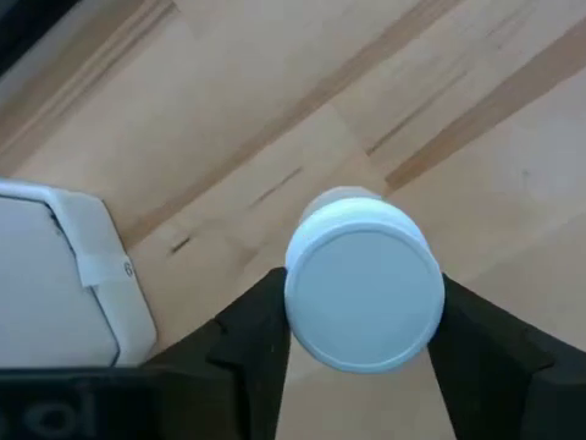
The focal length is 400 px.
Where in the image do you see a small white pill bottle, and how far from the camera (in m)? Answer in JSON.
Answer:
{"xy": [365, 287], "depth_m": 0.086}

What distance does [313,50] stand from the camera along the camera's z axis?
154 millimetres

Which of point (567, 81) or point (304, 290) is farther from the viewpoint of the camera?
point (567, 81)

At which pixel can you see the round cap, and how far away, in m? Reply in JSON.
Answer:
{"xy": [298, 300], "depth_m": 0.088}

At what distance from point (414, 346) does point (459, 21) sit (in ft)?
0.387

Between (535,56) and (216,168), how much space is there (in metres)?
0.128

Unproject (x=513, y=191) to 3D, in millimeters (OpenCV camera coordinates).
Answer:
(82, -11, 140)

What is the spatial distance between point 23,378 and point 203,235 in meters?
0.139

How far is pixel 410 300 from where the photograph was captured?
0.278ft

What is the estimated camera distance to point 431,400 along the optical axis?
156 millimetres

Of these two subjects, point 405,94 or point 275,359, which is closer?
point 275,359

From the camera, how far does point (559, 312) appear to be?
140mm

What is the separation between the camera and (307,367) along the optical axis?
169 millimetres

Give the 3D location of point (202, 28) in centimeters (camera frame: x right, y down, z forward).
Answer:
(-3.7, -7.8, 16.4)

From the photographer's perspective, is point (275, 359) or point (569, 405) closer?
point (569, 405)

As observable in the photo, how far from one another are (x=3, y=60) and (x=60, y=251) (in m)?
0.101

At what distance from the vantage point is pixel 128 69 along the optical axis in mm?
175

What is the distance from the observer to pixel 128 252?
185 millimetres

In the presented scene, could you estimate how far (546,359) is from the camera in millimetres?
58
